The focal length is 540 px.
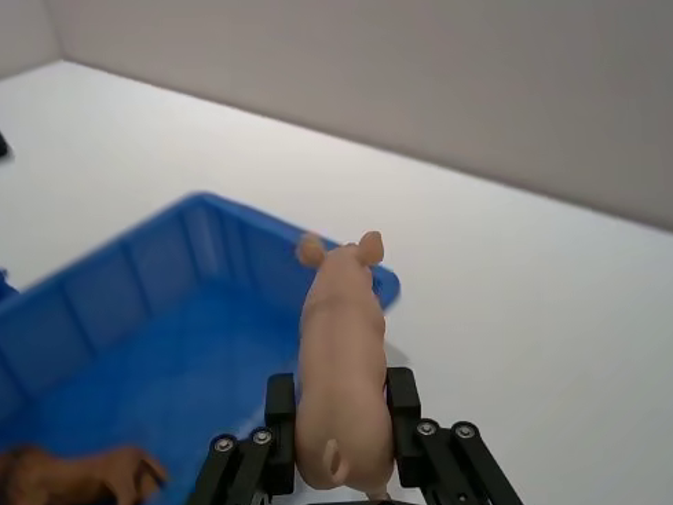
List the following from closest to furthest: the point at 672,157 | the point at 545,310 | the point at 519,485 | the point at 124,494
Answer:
the point at 124,494, the point at 519,485, the point at 545,310, the point at 672,157

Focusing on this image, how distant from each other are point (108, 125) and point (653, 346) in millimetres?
616

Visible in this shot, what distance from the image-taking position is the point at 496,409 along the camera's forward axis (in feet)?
1.05

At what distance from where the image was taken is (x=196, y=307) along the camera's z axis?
1.284ft

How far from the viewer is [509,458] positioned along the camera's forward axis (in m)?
0.29

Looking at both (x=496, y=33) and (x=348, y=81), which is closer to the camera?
(x=496, y=33)

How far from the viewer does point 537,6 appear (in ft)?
1.39

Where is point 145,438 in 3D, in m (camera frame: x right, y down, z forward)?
(-0.110, 0.107, 0.309)

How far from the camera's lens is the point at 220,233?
38.7 cm

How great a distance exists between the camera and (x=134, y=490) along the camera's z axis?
26.0cm

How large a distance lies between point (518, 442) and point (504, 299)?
4.62 inches

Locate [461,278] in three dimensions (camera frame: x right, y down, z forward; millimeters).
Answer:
(95, 20, 414)

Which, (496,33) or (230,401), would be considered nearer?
(230,401)

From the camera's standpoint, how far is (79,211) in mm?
519

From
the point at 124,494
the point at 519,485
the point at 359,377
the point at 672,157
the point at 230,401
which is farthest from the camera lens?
the point at 672,157

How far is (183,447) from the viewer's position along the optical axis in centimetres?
30.4

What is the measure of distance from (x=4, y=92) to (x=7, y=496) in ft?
2.31

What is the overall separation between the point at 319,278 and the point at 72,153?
530mm

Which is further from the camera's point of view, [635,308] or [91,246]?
[91,246]

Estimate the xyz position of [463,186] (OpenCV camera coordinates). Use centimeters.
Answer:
(11.9, -6.2, 51.2)

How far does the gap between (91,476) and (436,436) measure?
0.20 m

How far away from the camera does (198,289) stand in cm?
40.6

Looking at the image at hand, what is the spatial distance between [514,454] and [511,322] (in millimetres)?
103
